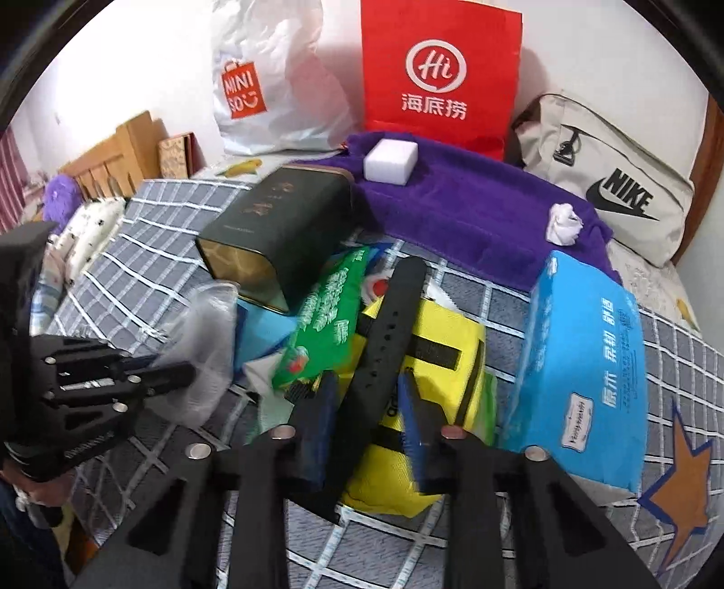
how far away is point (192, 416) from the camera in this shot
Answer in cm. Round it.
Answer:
The range from the camera to point (192, 416) is 15 cm.
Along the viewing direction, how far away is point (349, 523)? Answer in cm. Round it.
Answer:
The range from the camera to point (349, 523) is 11 cm.
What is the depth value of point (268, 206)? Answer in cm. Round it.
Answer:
Relative to the camera, point (268, 206) sits at a depth of 18 cm.
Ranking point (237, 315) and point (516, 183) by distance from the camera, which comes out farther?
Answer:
Comparing point (516, 183) and point (237, 315), the more distant object is point (516, 183).
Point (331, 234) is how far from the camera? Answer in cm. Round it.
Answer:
The distance between the lens and point (331, 234) is 22 cm.
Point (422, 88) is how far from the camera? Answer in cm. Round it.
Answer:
The depth of point (422, 88) is 30 cm.
